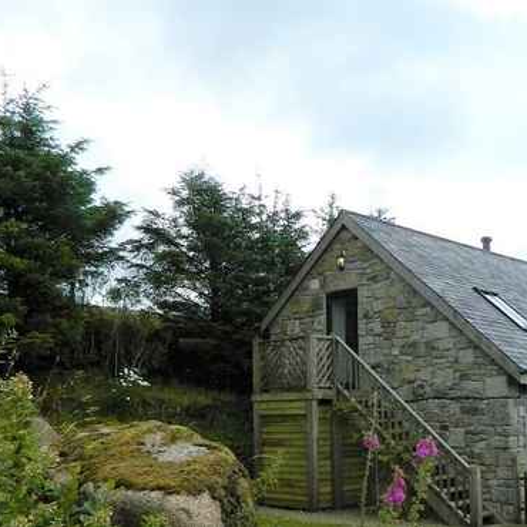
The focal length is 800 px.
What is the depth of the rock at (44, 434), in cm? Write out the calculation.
Endpoints: (31, 419), (57, 449)
True size ≈ 38.3 cm
Size in the image = √((57 - 31)² + (449 - 419)²) = 40 px
Depth = focal length × true size / size in the image = 800 × 38.3 / 40 = 766.0 cm
